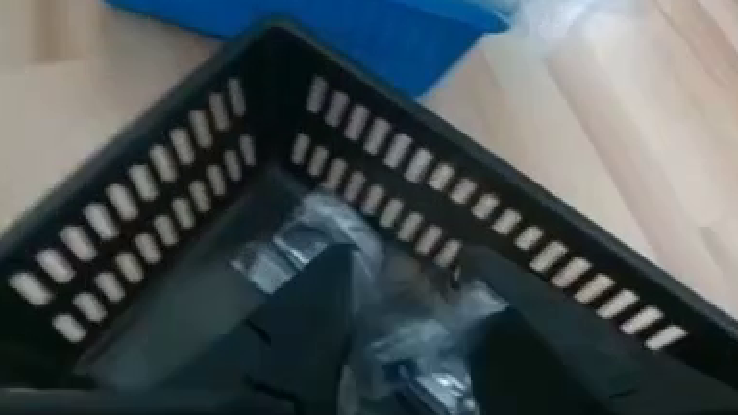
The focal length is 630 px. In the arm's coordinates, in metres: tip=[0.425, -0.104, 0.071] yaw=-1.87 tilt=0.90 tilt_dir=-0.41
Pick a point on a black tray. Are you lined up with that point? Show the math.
Black tray: pixel (104, 291)
Where the gripper would land if lowered vertically: (352, 372)
Error right in the picture ≈ -0.068 m
Error up in the picture ≈ 0.014 m
Picture right, in the arm's axes = (cos(yaw), sin(yaw)) = (cos(-1.87), sin(-1.87)) = (-0.295, -0.956)
Picture up, in the arm's axes = (-sin(yaw), cos(yaw)) = (0.956, -0.295)
Move = error right * picture right + error up * picture up = -0.068 * (-0.295, -0.956) + 0.014 * (0.956, -0.295) = (0.033, 0.061) m
New position = tip + move = (0.425, -0.104) + (0.033, 0.061) = (0.458, -0.043) m
Length of the move = sqrt(0.033^2 + 0.061^2) = 0.069 m
Lined up (within 0.02 m)? 0.069 >= 0.02, so no
